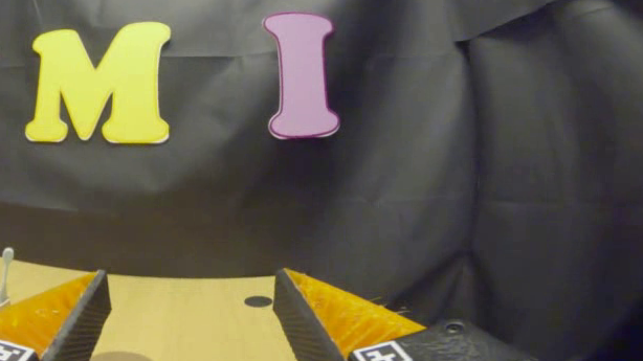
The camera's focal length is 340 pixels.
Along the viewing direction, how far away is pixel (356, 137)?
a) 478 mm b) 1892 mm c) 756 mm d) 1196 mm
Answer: c
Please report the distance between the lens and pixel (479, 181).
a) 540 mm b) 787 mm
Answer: b
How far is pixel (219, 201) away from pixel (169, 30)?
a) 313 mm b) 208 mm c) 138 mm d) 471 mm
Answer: d
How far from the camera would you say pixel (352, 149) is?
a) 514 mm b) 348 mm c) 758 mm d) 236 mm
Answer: c
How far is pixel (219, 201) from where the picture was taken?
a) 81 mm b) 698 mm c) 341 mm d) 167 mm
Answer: b
